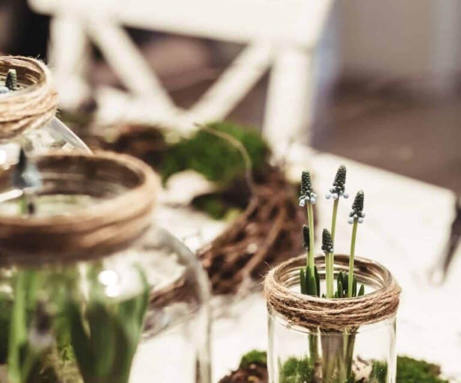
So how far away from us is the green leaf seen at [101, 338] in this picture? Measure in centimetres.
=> That's 73.7 cm.
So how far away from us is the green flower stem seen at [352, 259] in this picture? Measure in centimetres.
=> That's 85.7 cm.
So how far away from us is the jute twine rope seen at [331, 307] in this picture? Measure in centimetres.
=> That's 82.0 cm.
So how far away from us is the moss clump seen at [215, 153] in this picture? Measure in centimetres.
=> That's 142.4 cm.
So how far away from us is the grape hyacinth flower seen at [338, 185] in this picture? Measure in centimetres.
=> That's 82.5 cm.
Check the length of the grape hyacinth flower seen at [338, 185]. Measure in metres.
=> I'd say 0.024 m.
